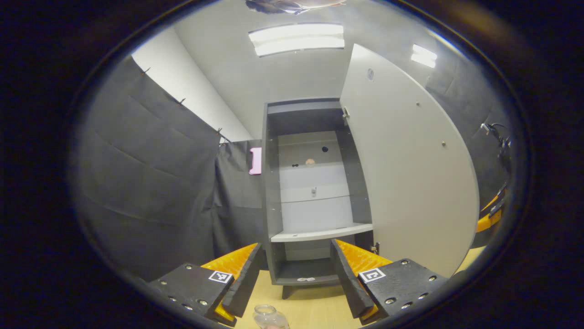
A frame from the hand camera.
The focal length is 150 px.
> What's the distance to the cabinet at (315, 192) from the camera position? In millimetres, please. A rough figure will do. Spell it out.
seven hundred thirty-five millimetres
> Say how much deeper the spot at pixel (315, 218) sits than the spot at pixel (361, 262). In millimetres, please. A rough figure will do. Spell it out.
six hundred six millimetres
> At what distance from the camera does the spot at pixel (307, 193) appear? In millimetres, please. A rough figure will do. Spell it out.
seven hundred thirty-nine millimetres
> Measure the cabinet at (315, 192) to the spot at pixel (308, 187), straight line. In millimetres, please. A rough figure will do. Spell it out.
forty-five millimetres
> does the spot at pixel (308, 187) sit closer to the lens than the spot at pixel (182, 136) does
yes
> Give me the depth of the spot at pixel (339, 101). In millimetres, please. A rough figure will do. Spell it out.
six hundred fifteen millimetres
